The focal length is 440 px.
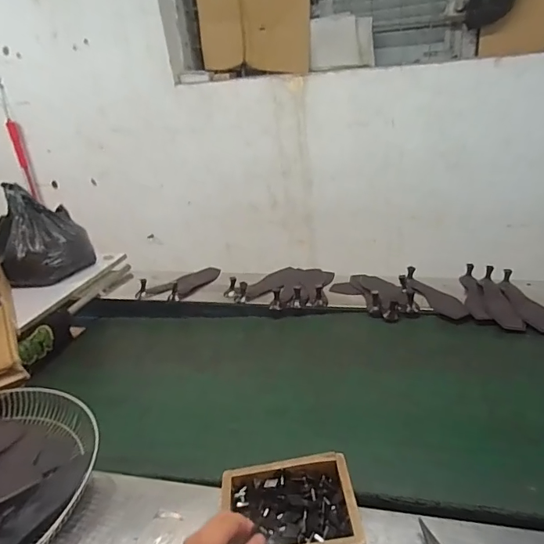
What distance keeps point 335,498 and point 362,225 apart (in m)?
1.555

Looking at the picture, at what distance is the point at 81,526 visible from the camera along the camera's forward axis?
2.199 ft

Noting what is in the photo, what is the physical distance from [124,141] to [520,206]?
1.835 metres

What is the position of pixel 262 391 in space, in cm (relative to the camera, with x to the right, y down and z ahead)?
(-1.6, 25.4, 92.2)

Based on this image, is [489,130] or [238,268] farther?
[238,268]

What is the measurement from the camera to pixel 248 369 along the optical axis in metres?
0.996

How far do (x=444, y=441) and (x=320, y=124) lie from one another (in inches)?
57.95

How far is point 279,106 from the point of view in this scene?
1910 mm

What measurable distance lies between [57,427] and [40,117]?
1.891 meters

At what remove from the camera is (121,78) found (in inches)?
82.56

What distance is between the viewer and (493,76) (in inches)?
62.72

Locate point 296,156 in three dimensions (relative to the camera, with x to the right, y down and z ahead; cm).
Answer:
(11.6, -50.9, 197.5)

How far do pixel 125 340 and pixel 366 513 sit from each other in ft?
2.826

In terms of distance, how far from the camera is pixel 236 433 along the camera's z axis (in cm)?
84.9

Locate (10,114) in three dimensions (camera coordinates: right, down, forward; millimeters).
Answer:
(-1262, -761, 2273)

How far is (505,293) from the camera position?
3.553 ft

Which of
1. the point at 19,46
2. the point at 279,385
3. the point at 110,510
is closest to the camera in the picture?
the point at 110,510

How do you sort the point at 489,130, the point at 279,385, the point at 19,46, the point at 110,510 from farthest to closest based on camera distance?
1. the point at 19,46
2. the point at 489,130
3. the point at 279,385
4. the point at 110,510

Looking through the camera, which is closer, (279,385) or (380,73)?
(279,385)

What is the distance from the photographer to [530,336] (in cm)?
96.4

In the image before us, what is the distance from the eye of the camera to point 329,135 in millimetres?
1905

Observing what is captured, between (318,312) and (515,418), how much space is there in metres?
0.580

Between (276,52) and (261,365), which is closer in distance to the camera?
(261,365)
